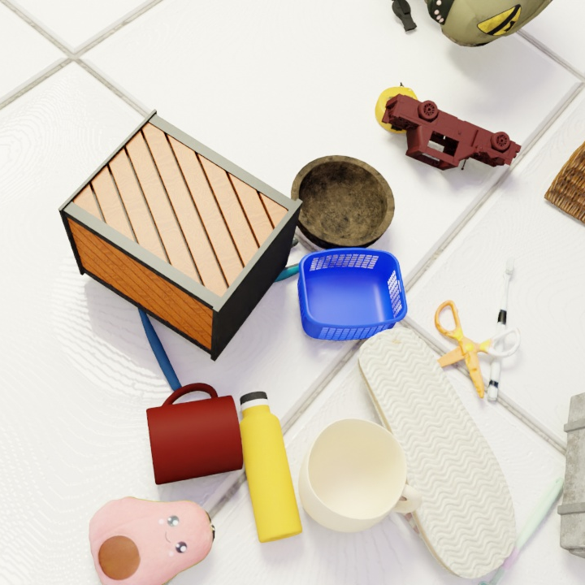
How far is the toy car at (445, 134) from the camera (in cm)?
93.5
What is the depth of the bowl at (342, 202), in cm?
87.3
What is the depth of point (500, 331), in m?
0.871
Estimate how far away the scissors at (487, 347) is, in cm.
85.2
